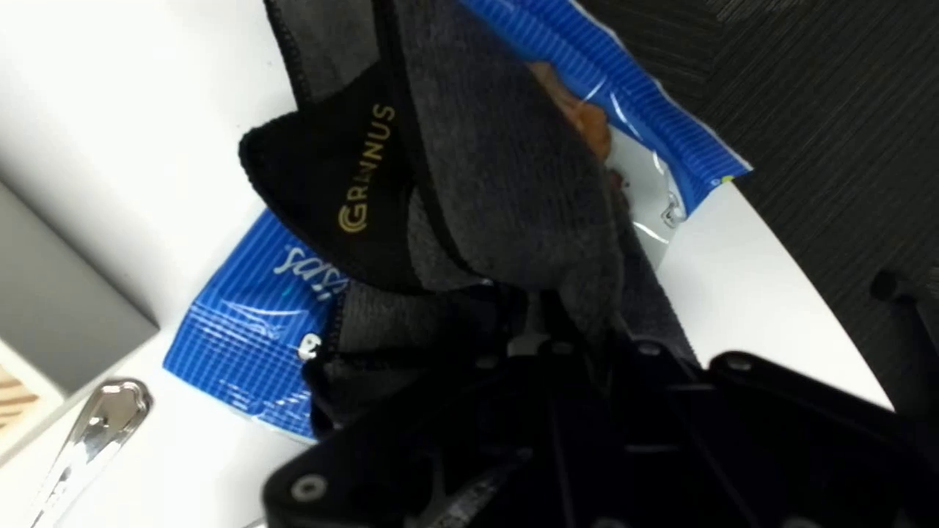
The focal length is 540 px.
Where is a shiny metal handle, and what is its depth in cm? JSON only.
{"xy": [110, 410], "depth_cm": 19.8}
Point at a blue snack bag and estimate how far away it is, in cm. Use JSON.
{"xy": [271, 331], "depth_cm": 18.4}
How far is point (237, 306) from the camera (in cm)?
18.3
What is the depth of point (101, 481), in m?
0.20
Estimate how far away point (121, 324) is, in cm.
18.1
